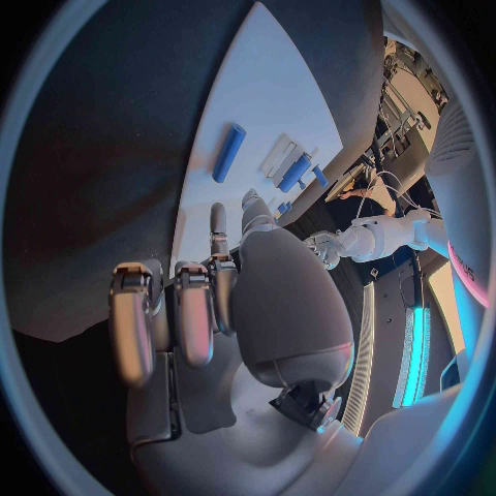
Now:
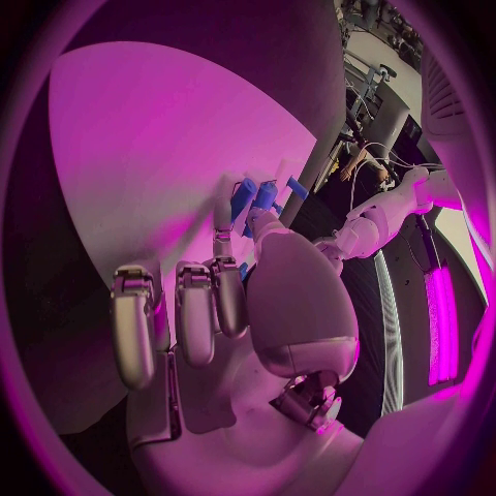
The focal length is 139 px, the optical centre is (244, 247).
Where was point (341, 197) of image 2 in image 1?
[348, 214]
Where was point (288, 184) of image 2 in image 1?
[314, 170]
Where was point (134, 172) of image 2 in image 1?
[254, 94]
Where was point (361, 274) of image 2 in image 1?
[349, 296]
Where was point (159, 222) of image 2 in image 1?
[245, 135]
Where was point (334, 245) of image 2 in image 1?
[335, 241]
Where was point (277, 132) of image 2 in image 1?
[320, 125]
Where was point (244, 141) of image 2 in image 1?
[303, 118]
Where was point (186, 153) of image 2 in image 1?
[277, 104]
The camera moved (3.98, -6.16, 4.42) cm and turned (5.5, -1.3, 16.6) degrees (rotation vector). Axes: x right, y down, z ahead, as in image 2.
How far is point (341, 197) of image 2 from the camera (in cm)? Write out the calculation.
Match in image 1: (348, 214)
Lens distortion: too large to triangulate
Depth ≈ 229.6 cm
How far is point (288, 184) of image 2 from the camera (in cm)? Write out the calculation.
Match in image 1: (314, 170)
Lens distortion: too large to triangulate
Depth ≈ 24.4 cm
